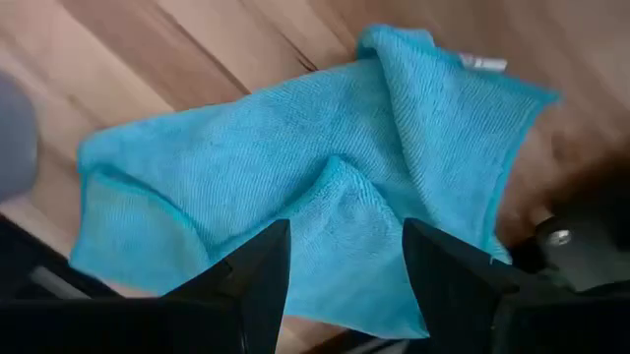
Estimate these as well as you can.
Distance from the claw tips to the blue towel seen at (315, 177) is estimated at 83 mm.
